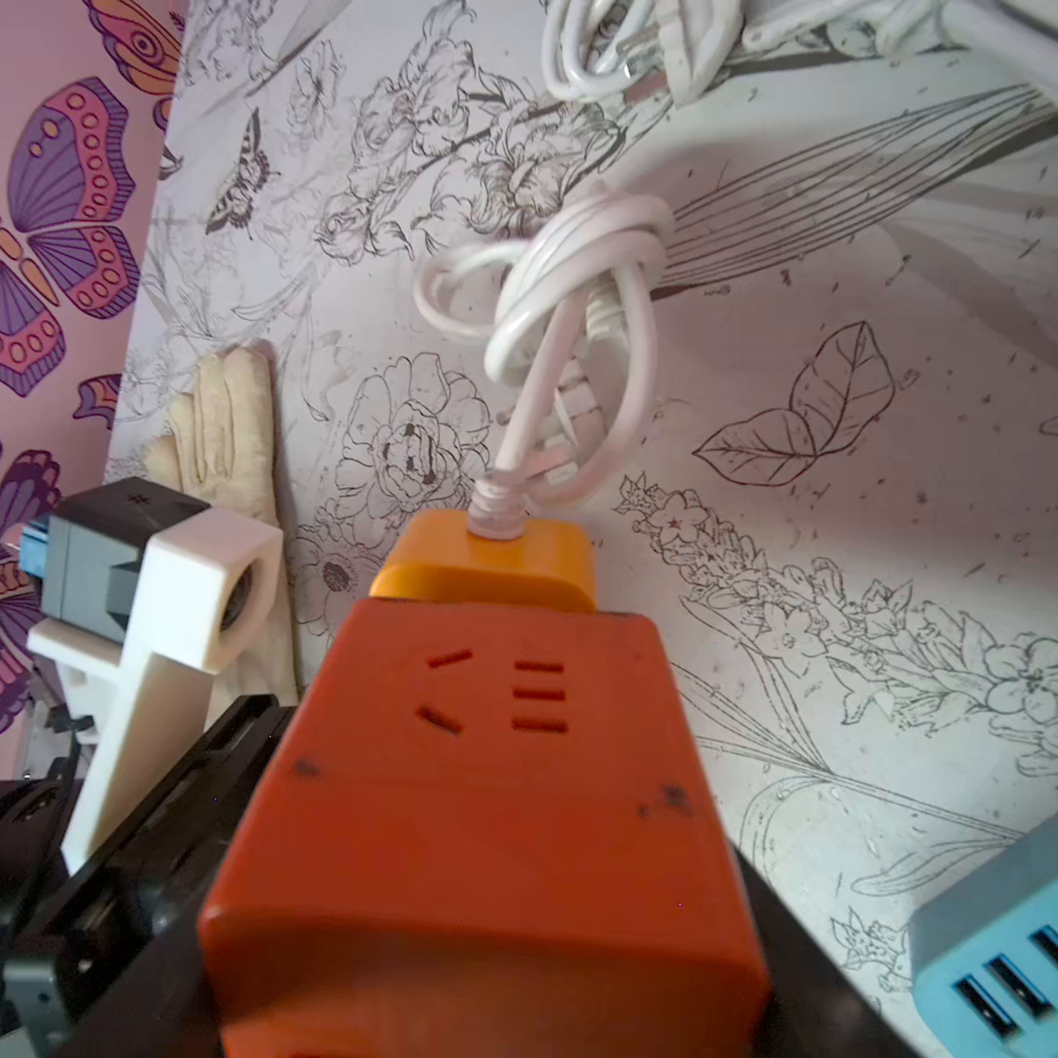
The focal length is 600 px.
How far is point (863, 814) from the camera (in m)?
0.19
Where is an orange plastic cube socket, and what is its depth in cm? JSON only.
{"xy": [502, 909], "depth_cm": 6.1}
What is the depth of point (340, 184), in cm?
36.5
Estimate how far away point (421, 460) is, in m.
0.31
